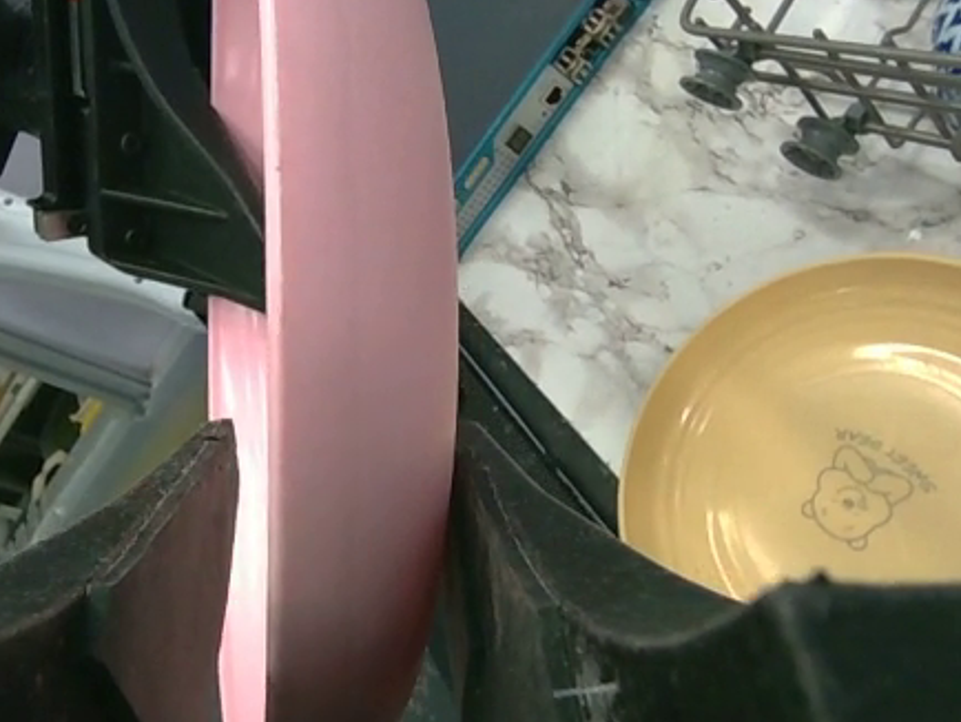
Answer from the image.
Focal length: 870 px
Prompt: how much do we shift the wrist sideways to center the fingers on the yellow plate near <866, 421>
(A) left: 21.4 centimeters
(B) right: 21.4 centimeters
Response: (B)

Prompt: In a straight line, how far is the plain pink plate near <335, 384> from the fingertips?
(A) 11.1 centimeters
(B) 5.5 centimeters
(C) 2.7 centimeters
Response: (B)

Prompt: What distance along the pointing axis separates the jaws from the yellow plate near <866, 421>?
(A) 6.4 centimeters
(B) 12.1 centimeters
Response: (B)

